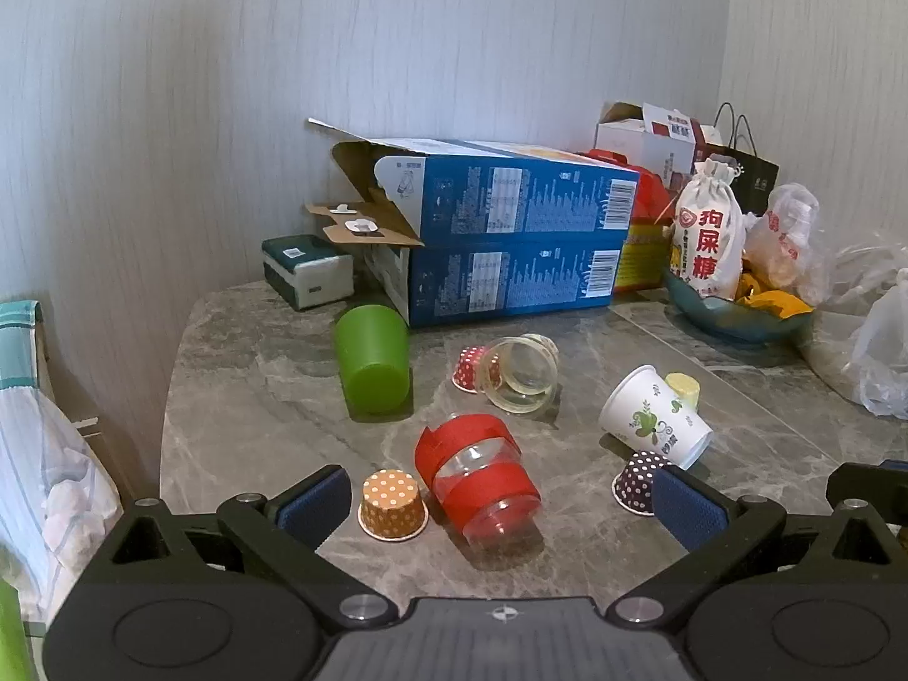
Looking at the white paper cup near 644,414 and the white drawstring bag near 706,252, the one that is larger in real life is the white drawstring bag.
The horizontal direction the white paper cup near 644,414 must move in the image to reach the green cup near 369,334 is left.
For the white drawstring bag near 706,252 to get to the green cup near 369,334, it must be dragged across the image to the left.
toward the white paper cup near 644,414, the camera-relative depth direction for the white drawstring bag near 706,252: closer
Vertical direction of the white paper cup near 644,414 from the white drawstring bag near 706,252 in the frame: down
